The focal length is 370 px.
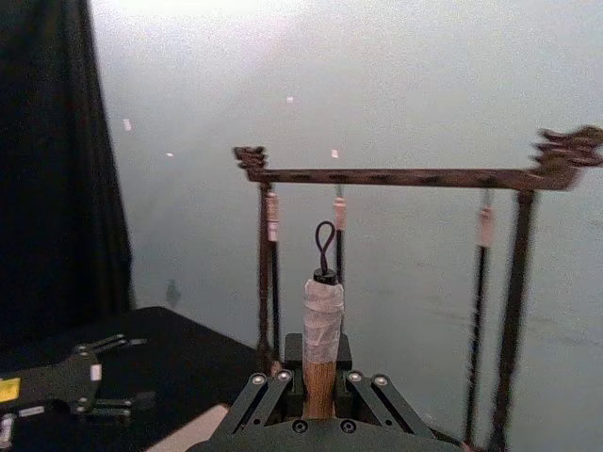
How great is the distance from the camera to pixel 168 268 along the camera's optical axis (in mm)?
873

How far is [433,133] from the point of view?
1.404ft

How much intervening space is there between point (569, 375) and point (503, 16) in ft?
1.213

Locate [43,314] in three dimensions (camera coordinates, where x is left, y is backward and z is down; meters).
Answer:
(0.617, -0.887, 0.214)

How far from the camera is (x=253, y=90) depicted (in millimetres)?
602

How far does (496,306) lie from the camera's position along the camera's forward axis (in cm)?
41.2

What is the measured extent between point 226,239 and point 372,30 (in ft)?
1.428

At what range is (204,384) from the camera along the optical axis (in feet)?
1.968

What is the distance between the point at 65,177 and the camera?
0.913m

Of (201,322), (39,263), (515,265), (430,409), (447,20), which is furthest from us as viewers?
(39,263)

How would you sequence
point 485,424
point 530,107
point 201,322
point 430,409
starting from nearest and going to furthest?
point 530,107, point 485,424, point 430,409, point 201,322

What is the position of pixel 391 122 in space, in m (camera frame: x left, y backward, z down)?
(-0.114, -0.460, -0.129)

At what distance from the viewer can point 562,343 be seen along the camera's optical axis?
0.375 meters

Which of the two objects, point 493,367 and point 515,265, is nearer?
point 515,265

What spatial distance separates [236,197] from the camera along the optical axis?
0.670 m

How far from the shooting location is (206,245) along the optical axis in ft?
2.478

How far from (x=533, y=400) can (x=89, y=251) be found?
0.981 meters

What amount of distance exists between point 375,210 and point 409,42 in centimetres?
20.5

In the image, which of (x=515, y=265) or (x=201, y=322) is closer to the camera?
(x=515, y=265)

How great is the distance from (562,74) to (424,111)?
134mm

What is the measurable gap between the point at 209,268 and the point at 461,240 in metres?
0.507

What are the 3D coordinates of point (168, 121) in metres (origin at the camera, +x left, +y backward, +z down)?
(0.275, -0.776, -0.221)

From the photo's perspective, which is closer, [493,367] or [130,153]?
[493,367]
